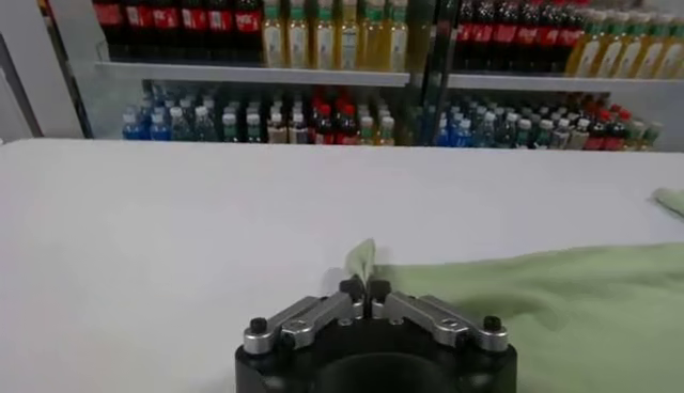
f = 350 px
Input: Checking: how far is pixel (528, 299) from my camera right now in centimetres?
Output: 24.5 cm
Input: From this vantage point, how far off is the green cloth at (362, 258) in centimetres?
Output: 26.0 cm
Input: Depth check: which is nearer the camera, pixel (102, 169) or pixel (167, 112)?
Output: Pixel (102, 169)
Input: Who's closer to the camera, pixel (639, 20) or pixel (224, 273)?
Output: Pixel (224, 273)
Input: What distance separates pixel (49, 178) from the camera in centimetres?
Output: 32.1 cm
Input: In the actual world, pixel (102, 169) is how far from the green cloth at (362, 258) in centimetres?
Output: 27.3 cm
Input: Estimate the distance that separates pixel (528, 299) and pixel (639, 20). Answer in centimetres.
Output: 128.7 cm
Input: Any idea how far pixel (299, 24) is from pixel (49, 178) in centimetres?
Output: 83.2 cm
